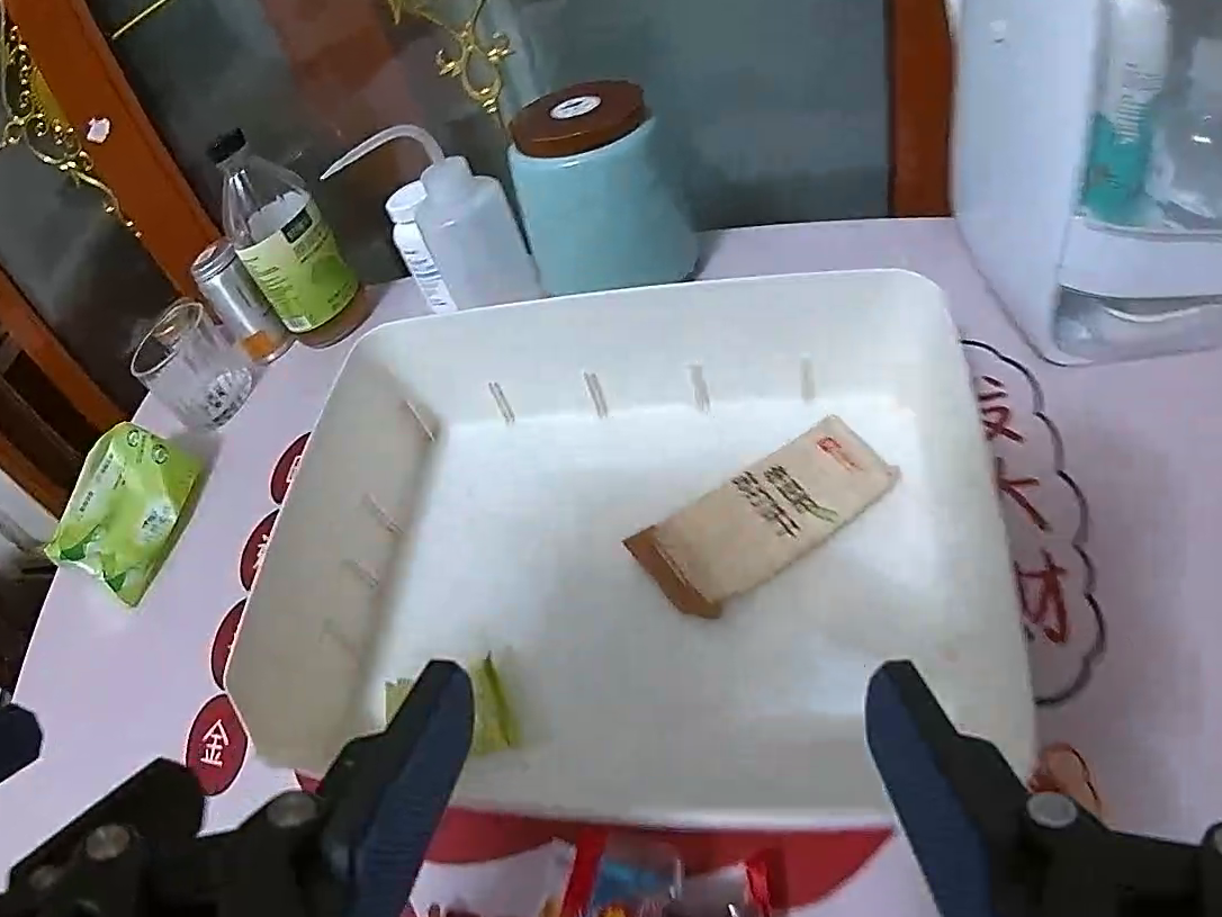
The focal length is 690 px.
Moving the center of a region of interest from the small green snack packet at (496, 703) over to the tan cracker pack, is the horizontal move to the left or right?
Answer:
right
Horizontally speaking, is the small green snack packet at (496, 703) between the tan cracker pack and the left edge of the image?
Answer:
yes
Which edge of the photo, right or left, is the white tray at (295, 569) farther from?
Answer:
right
